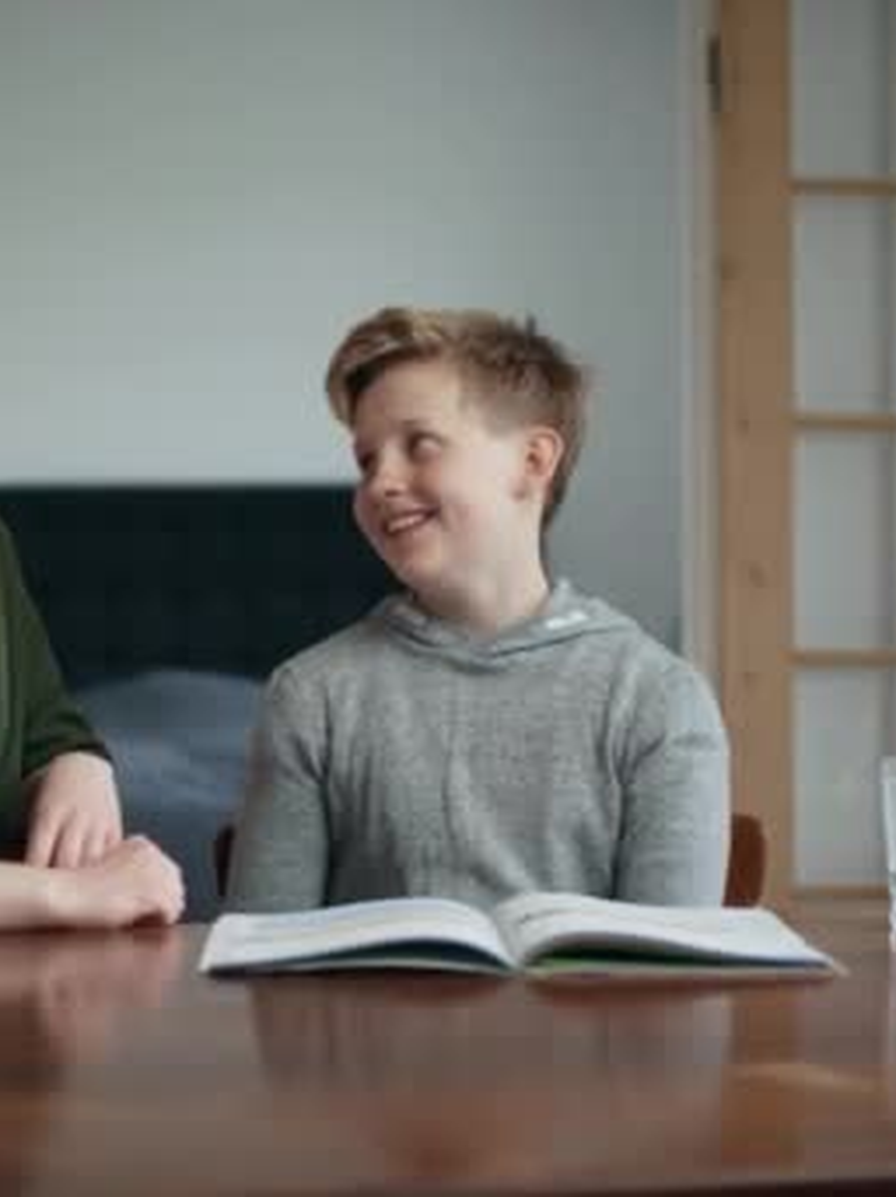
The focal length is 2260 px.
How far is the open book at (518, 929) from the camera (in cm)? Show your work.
Endpoints: (202, 941), (810, 941)
Physical size: about 34.4 cm
Size in the image = 810 - 202 = 608 px
Depth = focal length * physical size / size in the image = 2260 * 34.4 / 608 = 127.9 cm
